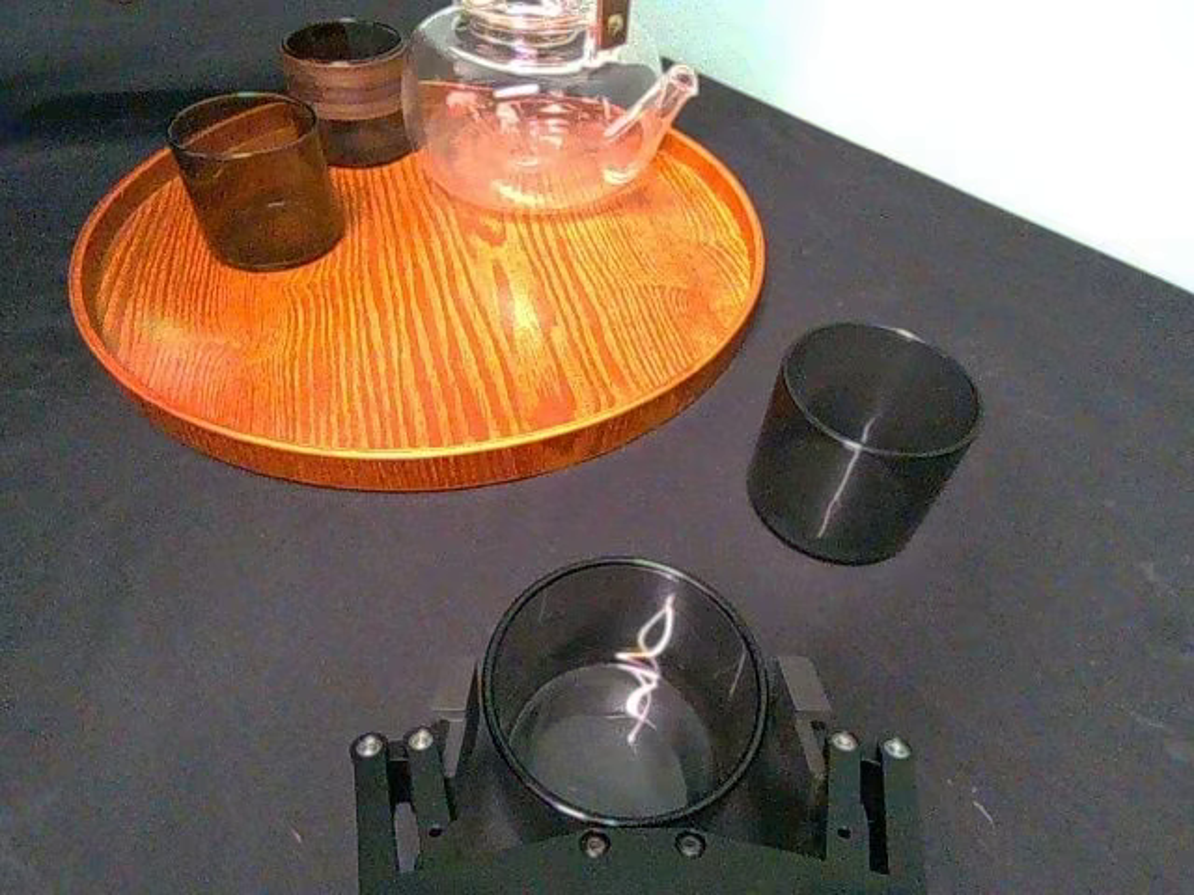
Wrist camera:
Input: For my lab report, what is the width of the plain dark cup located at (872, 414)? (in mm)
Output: 61
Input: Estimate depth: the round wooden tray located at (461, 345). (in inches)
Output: 12.8
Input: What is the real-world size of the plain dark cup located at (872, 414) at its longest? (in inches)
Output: 3.4
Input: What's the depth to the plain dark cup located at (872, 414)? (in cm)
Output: 28.4
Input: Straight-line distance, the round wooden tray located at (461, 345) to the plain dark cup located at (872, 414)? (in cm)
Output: 17.4
